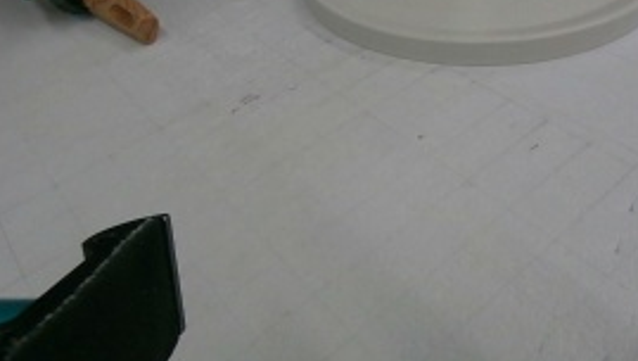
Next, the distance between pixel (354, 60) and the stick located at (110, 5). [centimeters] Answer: ~14.5 centimeters
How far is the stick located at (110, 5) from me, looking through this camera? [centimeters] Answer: ~30.2 centimeters
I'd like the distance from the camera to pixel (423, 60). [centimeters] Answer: ~24.3 centimeters
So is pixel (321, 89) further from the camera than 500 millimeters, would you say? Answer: no
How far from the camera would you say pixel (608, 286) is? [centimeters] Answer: ~14.6 centimeters
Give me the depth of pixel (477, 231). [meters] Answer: ~0.169 meters
